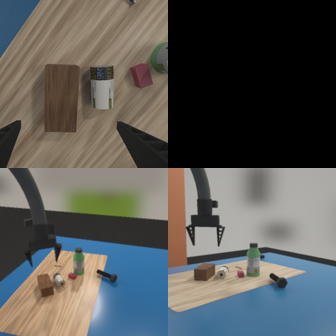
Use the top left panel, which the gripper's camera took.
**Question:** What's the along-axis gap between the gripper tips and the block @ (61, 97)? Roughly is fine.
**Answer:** 7 centimetres

